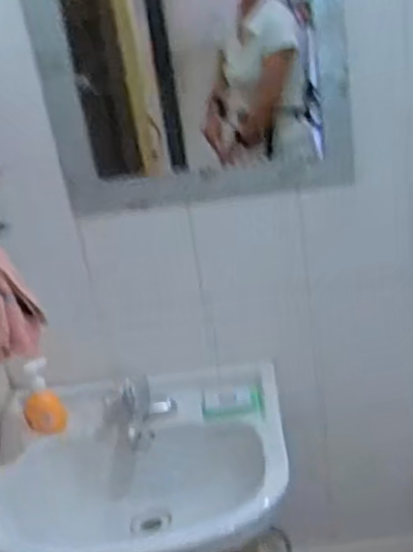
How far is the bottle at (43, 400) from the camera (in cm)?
139.1
